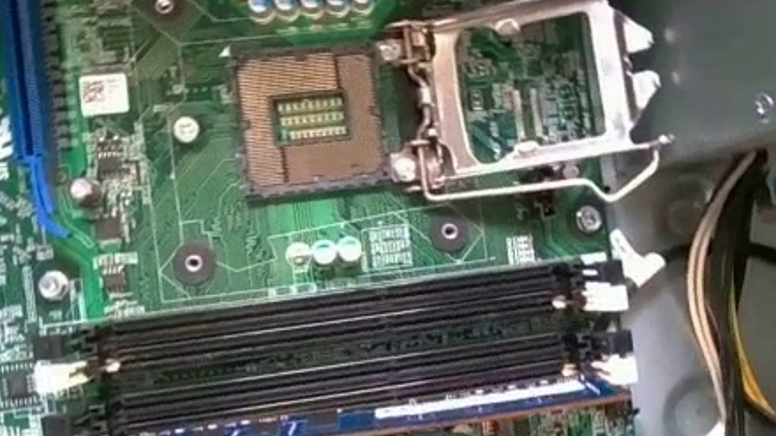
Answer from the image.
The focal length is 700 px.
Q1. Report the depth value at the ram.
A1. approx. 0.184 m

Q2. Any idea how far the ram seen at (x=272, y=429) is from the CPU socket seen at (x=307, y=124)?
A2. approx. 0.086 m

Q3. gripper aperture needed for the CPU socket?
A3. approx. 0.039 m

Q4. What distance is the CPU socket from the camera at?
A4. approx. 0.204 m

